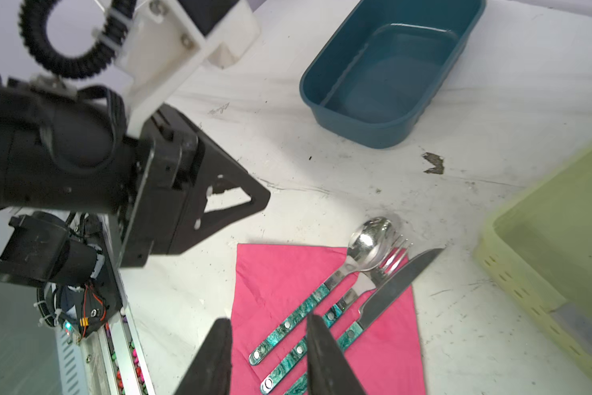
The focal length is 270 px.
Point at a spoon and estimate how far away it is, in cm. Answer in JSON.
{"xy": [371, 244], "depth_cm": 29.3}
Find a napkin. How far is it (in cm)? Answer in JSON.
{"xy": [281, 272], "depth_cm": 33.3}
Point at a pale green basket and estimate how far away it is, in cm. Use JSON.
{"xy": [565, 246], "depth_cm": 25.1}
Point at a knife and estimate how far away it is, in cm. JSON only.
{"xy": [387, 294], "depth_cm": 28.3}
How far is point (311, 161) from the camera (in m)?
0.398
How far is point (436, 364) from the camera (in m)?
0.249
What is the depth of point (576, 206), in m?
0.260
